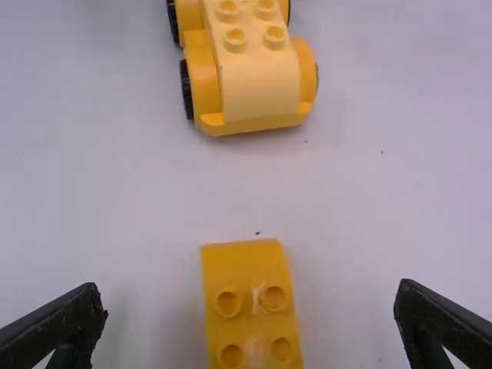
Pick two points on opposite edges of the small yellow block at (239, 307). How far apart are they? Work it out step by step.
Real span: about 3.0 cm
Edge pixels: (204, 311), (294, 302)
Span in pixels = sqrt((294 - 204)^2 + (311 - 302)^2) = 90 px
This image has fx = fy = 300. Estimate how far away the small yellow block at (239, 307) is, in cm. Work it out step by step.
Distance from the camera = focal length * real span / span in pixels = 300 * 3.0 / 90 = 10.0 cm
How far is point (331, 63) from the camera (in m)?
0.173
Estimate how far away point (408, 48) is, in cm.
18.5
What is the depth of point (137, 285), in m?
0.120
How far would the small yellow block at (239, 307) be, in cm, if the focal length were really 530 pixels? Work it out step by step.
Distance from the camera = focal length * real span / span in pixels = 530 * 3.0 / 90 = 17.7 cm
